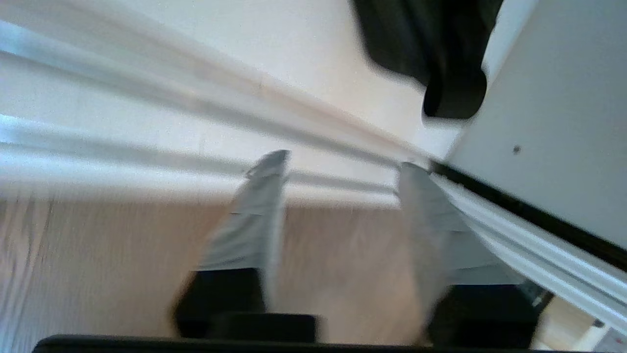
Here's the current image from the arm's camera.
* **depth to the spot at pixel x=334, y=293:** 0.674 meters
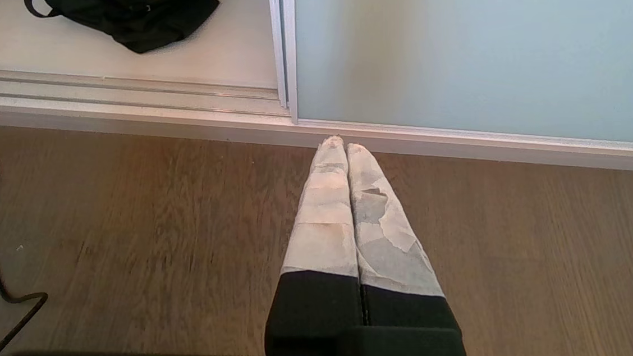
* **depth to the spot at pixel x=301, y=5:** 0.487 meters
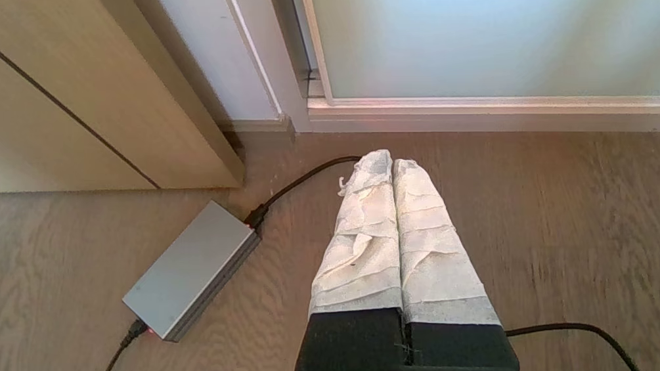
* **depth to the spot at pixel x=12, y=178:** 0.749 meters
